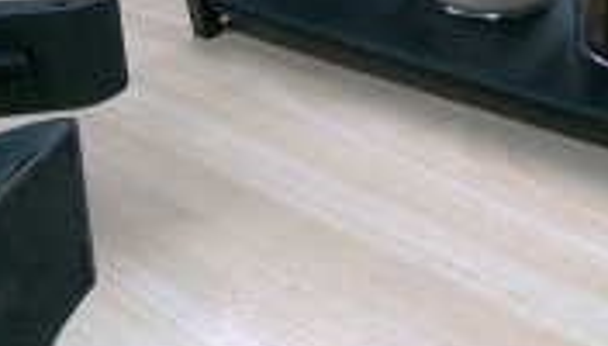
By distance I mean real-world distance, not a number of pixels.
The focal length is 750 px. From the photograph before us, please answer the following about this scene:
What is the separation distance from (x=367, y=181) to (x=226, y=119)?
0.07 m

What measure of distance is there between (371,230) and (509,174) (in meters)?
0.05

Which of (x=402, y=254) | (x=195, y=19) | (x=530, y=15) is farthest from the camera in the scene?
(x=195, y=19)

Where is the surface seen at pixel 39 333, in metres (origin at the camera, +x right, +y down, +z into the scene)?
(-0.024, 0.015, 0.074)

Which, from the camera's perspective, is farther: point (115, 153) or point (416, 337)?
point (115, 153)

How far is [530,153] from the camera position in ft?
0.80

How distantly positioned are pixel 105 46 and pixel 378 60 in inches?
5.84

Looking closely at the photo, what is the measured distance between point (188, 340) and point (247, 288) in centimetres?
2.2

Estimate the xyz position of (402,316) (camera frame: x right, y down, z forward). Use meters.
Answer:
(0.026, 0.037, 0.197)

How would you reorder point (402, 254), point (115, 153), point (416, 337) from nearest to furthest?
point (416, 337)
point (402, 254)
point (115, 153)

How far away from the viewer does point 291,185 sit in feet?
0.81

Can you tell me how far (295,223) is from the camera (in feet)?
0.77

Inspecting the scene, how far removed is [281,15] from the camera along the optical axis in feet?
1.04

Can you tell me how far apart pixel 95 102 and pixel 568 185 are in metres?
0.14

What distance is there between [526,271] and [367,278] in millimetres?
43

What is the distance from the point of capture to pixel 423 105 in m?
0.28

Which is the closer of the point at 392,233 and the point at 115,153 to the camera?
the point at 392,233

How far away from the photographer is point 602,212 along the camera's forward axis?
21.7 centimetres

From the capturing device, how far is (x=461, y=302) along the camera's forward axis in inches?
7.79

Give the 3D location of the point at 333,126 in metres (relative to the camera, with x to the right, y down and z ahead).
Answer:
(0.011, -0.017, 0.272)

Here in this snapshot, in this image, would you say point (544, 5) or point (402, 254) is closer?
point (402, 254)

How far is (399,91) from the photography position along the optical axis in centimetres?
28.5

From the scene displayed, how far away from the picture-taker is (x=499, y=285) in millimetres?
201
